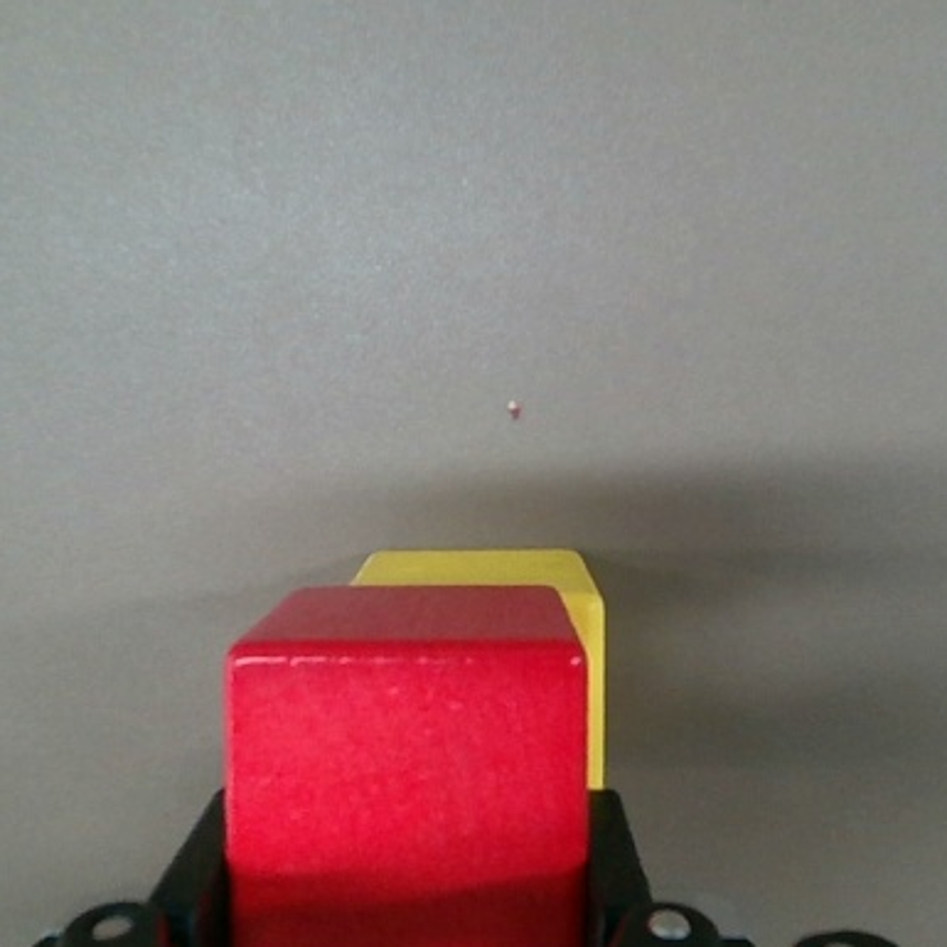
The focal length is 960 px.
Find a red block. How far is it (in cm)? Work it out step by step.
Location: (404, 721)
Edge pixels: (227, 787), (584, 787)
Apparent span = 584 - 227 = 357 px
Physical span ≈ 4.8 cm
Depth = focal length × physical span / apparent span = 960 × 4.8 / 357 = 12.9 cm
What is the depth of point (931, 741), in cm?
22.3
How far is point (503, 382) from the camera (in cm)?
21.7
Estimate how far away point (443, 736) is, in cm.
12.8
